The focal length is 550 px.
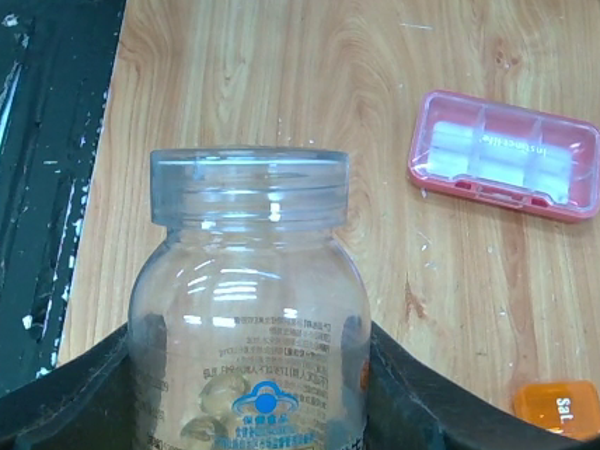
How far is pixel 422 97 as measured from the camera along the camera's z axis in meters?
0.378

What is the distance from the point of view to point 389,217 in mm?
341

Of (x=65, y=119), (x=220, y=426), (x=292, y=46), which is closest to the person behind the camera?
(x=220, y=426)

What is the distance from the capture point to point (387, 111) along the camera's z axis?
37.2 centimetres

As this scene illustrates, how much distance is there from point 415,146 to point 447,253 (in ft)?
0.227

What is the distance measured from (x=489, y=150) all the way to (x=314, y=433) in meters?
0.290

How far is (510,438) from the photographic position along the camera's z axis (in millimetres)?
67

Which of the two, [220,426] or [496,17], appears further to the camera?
[496,17]

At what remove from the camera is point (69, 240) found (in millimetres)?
327

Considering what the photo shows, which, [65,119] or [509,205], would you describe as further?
[65,119]

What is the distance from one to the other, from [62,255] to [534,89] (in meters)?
0.330

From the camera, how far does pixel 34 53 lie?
1.240 ft

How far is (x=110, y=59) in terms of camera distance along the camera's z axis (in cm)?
38.1

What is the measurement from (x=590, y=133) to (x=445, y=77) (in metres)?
0.100

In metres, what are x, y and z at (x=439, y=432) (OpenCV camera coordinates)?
(0.018, 0.027, 0.070)

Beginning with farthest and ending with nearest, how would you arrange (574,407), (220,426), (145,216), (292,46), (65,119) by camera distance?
(292,46), (65,119), (145,216), (574,407), (220,426)

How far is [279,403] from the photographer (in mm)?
92

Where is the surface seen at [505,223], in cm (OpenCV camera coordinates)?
(12.7, 0.0, 34.3)

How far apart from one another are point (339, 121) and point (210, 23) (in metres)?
0.122

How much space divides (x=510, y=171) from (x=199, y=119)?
0.659ft

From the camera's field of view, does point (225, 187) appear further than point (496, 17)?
No

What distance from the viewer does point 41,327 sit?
30.5 cm

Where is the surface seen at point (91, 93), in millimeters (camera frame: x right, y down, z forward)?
(-141, -89, 369)
